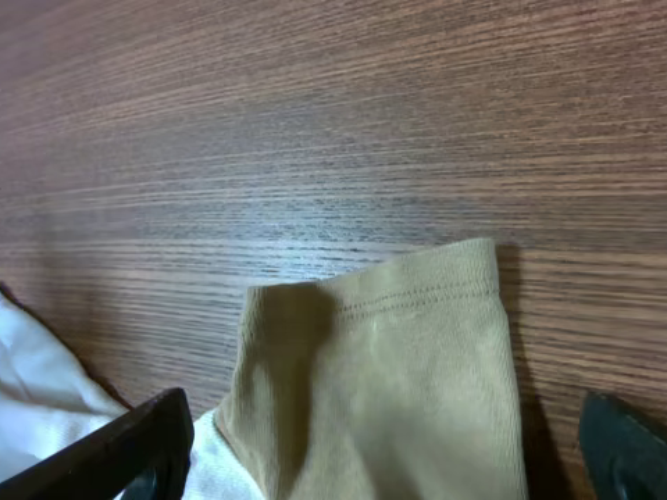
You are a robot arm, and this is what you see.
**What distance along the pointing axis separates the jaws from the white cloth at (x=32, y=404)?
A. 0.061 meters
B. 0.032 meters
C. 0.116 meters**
A

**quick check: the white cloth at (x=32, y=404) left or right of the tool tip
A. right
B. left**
B

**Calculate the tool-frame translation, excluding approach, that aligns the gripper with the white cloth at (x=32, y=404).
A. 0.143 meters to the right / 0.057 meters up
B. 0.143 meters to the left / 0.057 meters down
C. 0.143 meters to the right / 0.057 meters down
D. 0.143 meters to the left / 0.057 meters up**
B

